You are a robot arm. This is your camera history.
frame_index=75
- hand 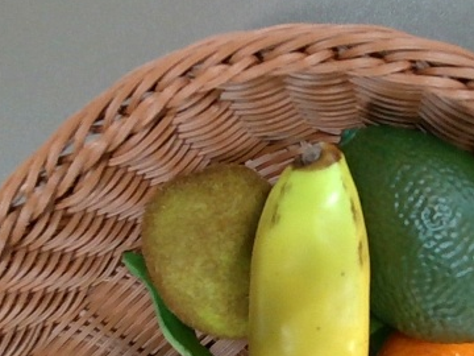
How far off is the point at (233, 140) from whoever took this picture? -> ~19.5 centimeters
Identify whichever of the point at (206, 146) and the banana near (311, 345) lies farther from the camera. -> the point at (206, 146)
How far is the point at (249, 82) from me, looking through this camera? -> ~16.0 centimeters
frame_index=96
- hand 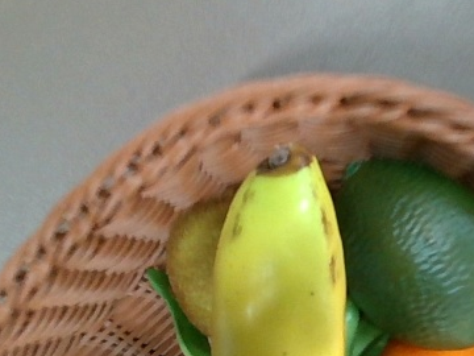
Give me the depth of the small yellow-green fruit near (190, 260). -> ~20.3 centimeters
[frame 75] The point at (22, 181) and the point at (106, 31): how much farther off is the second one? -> ~5.5 centimeters
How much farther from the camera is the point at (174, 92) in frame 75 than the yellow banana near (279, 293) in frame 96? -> 3.9 centimeters
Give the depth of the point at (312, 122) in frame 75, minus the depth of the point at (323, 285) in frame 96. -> 5.8 centimeters
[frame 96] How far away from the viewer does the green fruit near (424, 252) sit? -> ~17.2 centimeters
